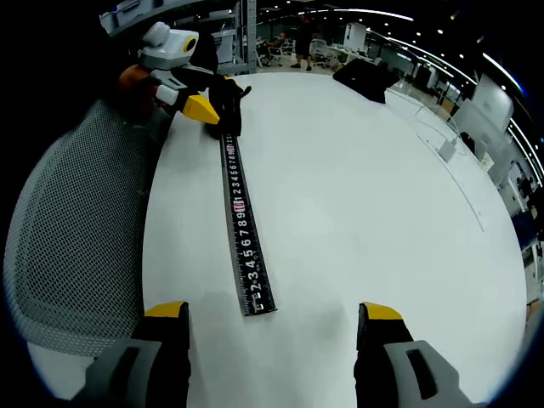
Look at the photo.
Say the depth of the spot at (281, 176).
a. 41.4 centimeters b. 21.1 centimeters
b.

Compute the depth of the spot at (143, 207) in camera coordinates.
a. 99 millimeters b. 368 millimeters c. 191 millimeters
c.

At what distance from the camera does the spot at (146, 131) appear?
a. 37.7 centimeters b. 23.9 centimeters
b.

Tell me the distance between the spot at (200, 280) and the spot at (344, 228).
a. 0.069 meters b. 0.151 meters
b.

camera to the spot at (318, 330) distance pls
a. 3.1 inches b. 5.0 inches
b.

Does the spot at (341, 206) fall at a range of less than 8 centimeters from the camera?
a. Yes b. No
b.

